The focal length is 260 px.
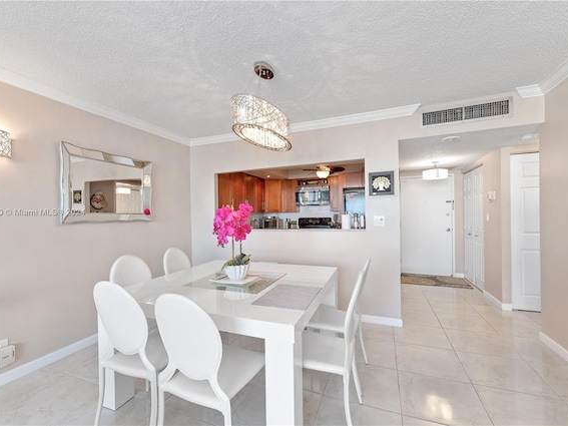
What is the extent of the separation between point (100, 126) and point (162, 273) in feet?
6.09

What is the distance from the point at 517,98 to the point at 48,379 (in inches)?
186

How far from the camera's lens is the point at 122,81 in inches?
86.4

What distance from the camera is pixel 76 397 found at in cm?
178

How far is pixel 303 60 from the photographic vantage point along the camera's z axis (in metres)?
1.94

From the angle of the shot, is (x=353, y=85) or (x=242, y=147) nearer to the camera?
(x=353, y=85)

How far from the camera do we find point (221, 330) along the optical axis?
51.6 inches

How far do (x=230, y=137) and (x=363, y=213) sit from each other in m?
2.95

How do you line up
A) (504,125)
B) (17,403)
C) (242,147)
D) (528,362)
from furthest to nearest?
(242,147) > (504,125) > (528,362) > (17,403)

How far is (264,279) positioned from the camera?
6.83 ft

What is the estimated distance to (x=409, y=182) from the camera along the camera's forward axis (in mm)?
5387

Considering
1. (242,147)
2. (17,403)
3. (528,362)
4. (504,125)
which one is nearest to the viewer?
(17,403)

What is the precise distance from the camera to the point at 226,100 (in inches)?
102

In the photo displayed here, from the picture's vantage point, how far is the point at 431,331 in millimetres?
2813

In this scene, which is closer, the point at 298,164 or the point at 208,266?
the point at 208,266

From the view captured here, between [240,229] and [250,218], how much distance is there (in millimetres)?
3447

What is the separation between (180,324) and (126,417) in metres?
1.05

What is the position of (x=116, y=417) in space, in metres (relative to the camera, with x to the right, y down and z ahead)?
(-1.04, 1.26, 1.60)

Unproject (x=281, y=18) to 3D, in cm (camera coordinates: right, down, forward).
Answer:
(-2, -113, 153)

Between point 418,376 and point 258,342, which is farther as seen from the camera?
point 258,342

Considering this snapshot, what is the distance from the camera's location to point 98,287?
137 cm

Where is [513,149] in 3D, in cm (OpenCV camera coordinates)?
(288, -79, 338)

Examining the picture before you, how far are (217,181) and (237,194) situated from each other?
0.65 m
